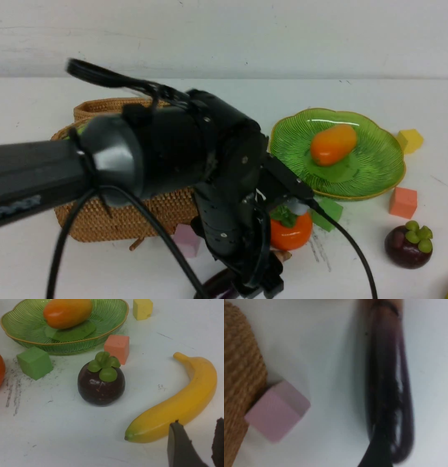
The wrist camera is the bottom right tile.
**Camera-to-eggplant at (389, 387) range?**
16.8 centimetres

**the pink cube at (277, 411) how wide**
4.8 centimetres

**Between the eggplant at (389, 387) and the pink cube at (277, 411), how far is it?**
9.2 centimetres

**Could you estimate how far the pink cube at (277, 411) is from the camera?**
16.9 centimetres

